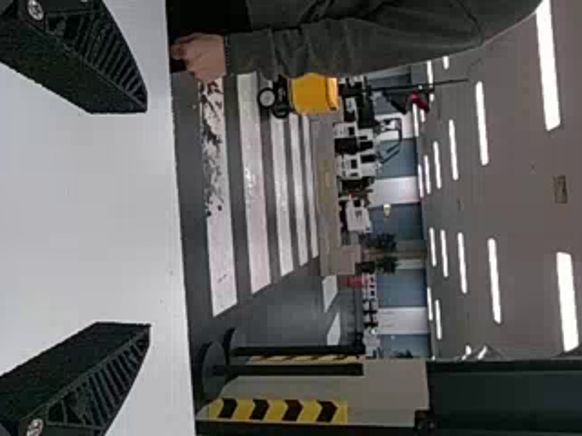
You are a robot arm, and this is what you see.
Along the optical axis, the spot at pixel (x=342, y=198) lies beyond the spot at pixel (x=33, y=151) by 28.7 feet.
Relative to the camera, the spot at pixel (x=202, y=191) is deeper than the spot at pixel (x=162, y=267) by 6.1 feet.
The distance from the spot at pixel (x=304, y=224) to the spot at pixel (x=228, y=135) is 8.8 feet.
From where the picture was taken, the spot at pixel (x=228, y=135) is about 9.5 feet away.
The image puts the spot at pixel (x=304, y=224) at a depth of 17.7 feet.
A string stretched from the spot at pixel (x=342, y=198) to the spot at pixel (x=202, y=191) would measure 22.7 feet.
